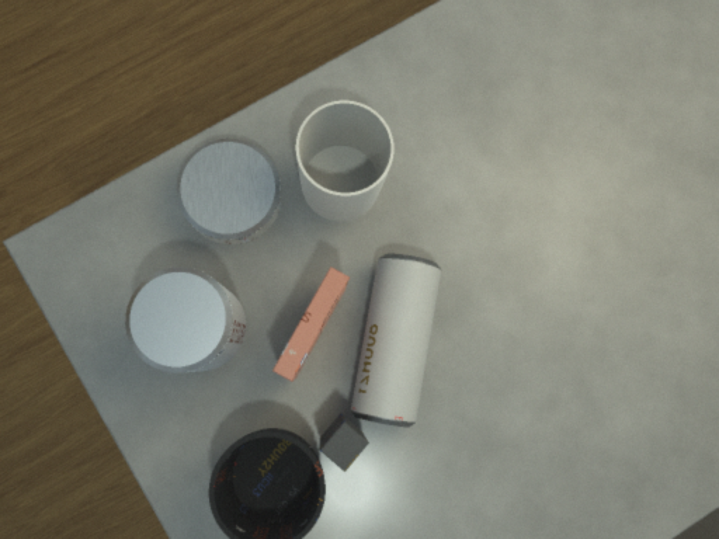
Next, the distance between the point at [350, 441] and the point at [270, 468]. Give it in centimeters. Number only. 10.7
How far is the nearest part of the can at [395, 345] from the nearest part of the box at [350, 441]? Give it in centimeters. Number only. 0.6
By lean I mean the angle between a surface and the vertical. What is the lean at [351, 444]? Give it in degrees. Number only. 90
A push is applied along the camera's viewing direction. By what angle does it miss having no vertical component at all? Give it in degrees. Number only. 82
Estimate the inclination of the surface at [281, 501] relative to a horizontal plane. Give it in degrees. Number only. 0
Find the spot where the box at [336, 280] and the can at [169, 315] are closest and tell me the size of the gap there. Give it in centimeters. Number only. 3.8
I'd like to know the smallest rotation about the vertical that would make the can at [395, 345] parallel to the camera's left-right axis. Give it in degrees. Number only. 80
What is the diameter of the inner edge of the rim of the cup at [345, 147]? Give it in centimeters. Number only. 6.7
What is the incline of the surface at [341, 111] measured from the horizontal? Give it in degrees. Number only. 90
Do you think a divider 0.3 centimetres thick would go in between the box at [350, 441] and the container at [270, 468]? Yes
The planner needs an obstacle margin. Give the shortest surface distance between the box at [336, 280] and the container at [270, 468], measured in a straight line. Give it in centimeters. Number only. 3.8
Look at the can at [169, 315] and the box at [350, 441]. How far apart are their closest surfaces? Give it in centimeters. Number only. 9.8
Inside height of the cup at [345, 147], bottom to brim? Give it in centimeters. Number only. 10.2
